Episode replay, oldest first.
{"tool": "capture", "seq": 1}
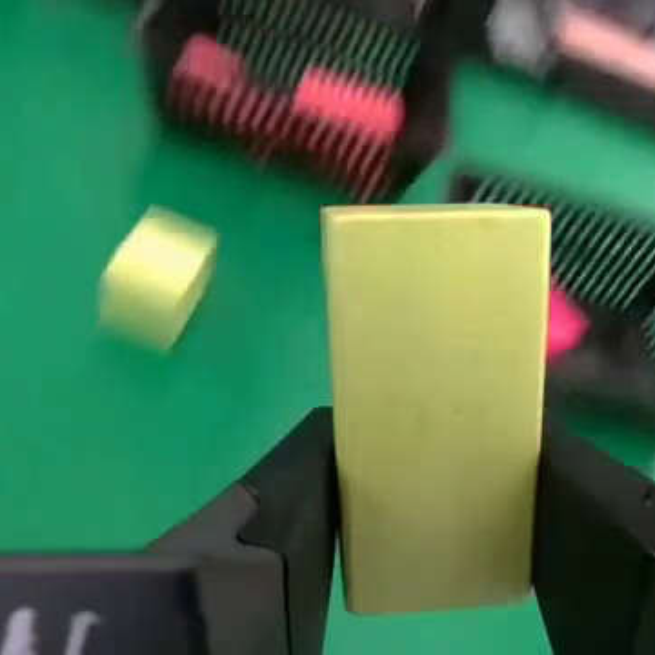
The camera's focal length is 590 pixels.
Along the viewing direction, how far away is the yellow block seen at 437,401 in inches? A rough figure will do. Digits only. 3
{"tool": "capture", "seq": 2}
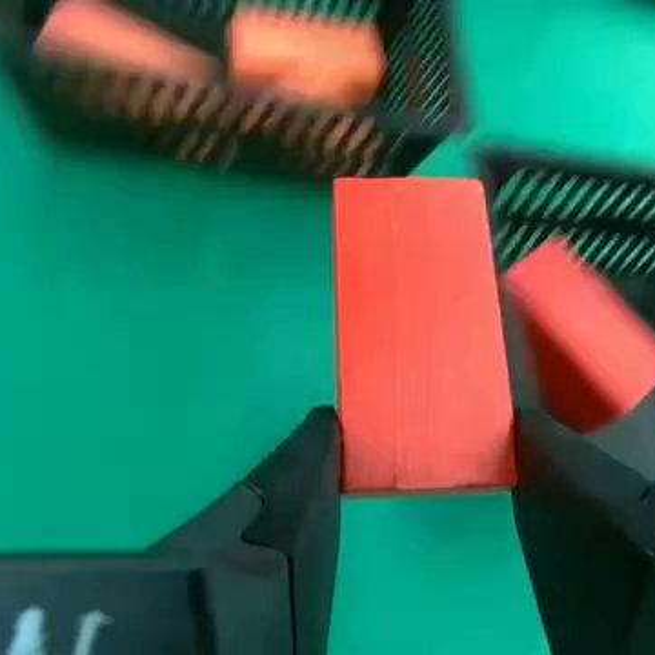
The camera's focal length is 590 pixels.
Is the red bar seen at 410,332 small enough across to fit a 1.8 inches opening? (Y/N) Y
